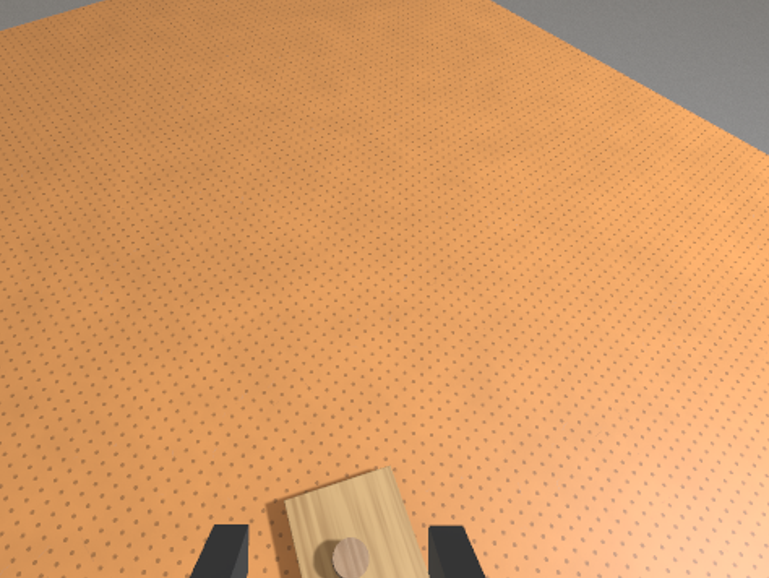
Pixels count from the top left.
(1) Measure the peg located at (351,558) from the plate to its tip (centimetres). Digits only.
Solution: 1.6
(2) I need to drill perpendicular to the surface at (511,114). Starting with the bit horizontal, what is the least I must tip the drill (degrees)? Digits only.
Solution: 90
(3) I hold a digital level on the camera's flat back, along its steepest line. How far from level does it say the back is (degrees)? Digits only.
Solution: 34
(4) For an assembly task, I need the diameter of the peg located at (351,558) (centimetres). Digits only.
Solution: 2.8
